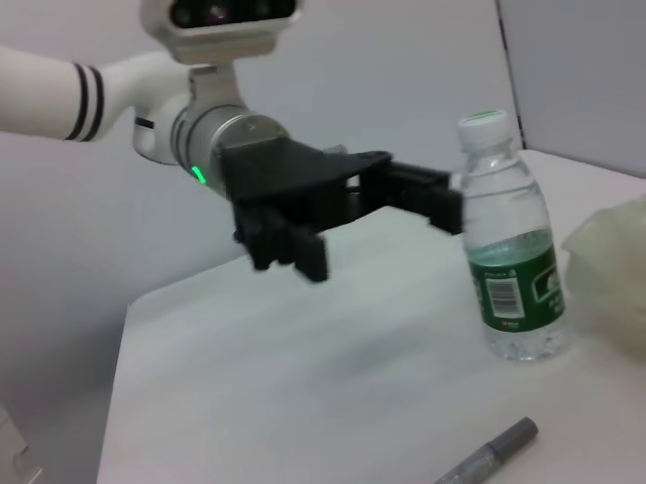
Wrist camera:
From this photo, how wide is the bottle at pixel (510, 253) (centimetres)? Probably around 5.7 cm.
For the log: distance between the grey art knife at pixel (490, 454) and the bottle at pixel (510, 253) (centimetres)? Approximately 12.9 cm.
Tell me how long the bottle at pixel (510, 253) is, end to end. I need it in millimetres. Roughly 180 mm at its longest.
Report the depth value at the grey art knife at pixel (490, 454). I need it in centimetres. It's 35.7 cm away.
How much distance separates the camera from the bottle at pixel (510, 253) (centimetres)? Depth: 40.9 cm.
